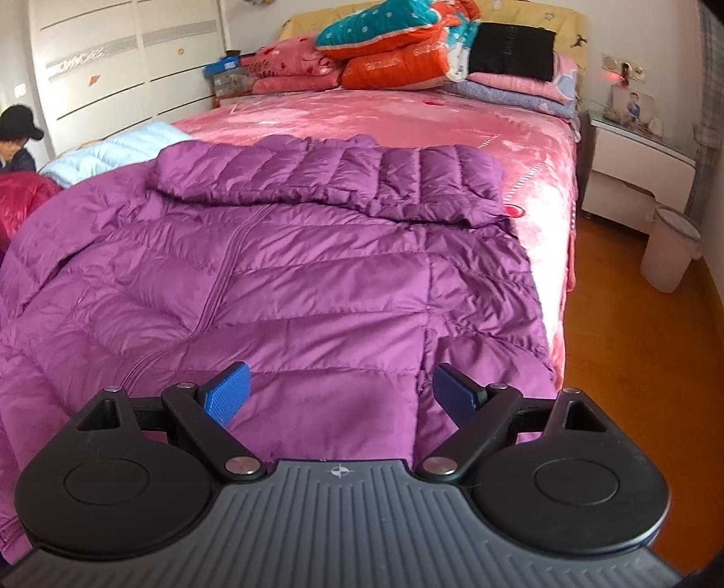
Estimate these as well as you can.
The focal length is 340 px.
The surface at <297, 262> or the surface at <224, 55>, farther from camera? surface at <224, 55>
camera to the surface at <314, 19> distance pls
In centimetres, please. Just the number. 156
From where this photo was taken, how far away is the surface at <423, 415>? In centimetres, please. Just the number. 18
